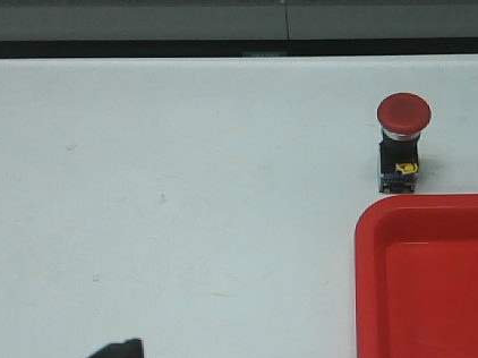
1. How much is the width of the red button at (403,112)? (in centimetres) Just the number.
4
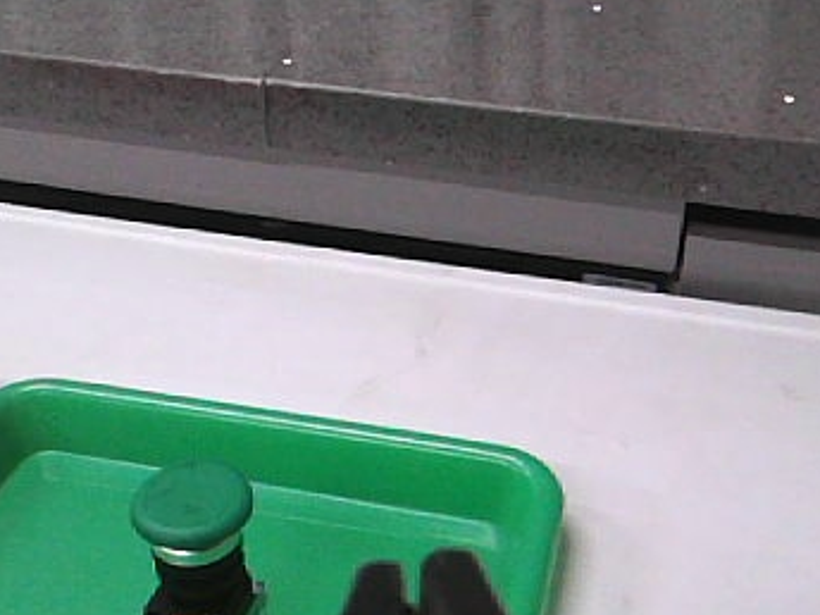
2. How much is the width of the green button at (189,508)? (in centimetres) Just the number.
4
